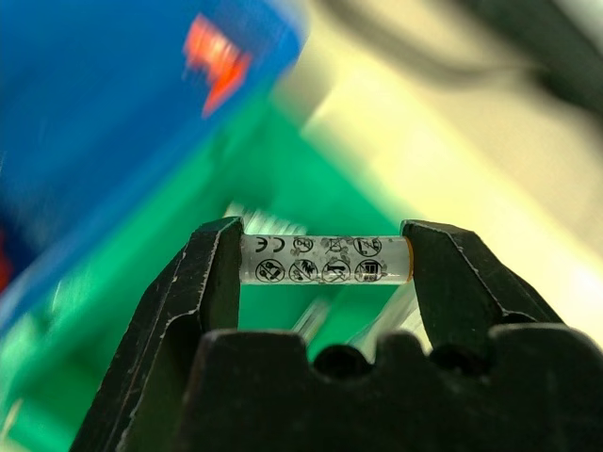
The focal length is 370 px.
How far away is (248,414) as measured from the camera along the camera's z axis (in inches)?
1.83

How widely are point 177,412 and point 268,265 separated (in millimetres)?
47

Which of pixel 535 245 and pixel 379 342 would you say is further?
pixel 535 245

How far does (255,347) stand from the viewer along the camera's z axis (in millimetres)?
56

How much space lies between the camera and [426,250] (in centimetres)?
9.3

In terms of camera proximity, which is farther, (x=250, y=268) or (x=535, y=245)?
(x=535, y=245)

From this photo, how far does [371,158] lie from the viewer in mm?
232

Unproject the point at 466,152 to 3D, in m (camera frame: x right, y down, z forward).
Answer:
(0.117, -0.051, 0.254)

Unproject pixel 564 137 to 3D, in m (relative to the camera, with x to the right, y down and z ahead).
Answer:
(0.205, -0.068, 0.281)

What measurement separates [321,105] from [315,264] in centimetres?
15.0

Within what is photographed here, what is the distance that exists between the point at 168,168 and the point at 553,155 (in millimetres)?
278

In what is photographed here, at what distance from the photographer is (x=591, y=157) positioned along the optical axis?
0.935ft

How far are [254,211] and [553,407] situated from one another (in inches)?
6.21

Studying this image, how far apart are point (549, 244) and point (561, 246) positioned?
1.0cm

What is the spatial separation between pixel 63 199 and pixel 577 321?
1.085ft

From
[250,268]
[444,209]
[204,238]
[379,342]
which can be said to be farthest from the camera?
[444,209]

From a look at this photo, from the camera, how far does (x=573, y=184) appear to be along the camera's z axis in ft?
0.905

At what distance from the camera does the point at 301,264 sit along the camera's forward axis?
4.02 inches

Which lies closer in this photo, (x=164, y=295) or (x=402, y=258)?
(x=164, y=295)

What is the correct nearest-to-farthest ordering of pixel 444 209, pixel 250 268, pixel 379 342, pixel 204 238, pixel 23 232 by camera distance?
pixel 379 342 → pixel 204 238 → pixel 250 268 → pixel 23 232 → pixel 444 209

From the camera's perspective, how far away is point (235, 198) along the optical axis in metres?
0.188

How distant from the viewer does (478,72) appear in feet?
0.871

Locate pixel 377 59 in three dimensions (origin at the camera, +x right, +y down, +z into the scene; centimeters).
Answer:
(5.3, -11.0, 24.4)
